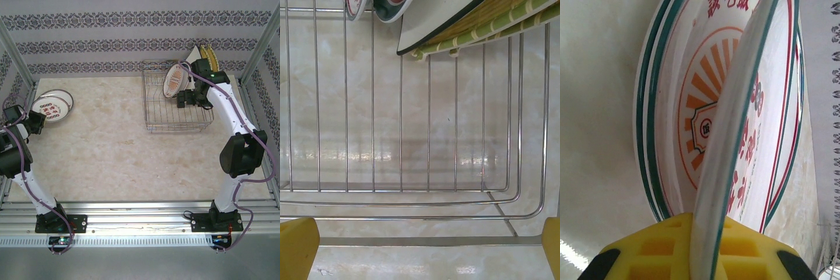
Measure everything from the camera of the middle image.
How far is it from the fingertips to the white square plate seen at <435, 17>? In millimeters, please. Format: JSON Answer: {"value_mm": 159}
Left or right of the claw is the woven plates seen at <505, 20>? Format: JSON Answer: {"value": "right"}
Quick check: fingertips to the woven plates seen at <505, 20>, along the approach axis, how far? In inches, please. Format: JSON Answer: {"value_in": 4.2}
